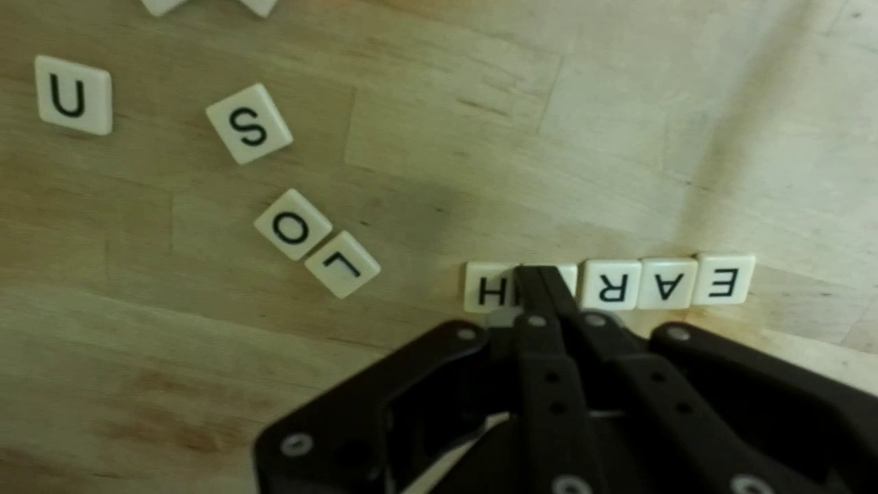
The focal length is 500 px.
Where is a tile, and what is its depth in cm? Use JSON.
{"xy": [74, 86], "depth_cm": 14.3}
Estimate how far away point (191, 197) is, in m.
0.163
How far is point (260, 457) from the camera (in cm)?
8.1
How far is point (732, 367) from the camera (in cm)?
10.7
